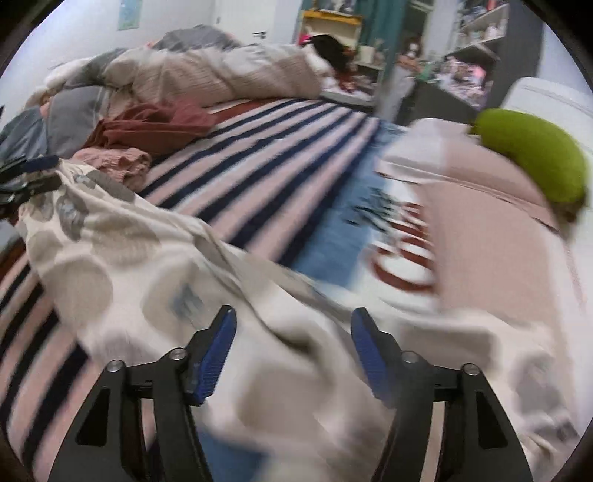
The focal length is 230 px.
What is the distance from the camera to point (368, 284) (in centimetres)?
25.9

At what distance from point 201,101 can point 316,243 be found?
63.4 cm

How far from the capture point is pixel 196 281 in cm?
21.5

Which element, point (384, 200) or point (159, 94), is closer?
point (384, 200)

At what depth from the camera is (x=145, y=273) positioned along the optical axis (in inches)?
8.27

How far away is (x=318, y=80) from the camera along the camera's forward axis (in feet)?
2.514

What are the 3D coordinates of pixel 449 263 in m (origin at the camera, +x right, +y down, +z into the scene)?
(0.205, 0.014, 0.245)

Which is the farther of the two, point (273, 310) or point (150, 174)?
point (150, 174)

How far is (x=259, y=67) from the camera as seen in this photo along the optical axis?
0.618m

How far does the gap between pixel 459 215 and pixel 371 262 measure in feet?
0.583

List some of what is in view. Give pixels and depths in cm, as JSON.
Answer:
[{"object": "pants", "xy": [122, 267], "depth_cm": 21.1}]

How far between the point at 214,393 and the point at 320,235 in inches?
9.05

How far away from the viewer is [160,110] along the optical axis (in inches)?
12.85

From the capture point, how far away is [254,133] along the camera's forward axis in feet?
1.700

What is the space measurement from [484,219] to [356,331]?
0.333 m

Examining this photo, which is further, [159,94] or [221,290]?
[159,94]

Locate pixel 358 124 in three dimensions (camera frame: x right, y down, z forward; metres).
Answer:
(0.246, -0.465, 0.710)

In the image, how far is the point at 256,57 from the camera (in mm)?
605
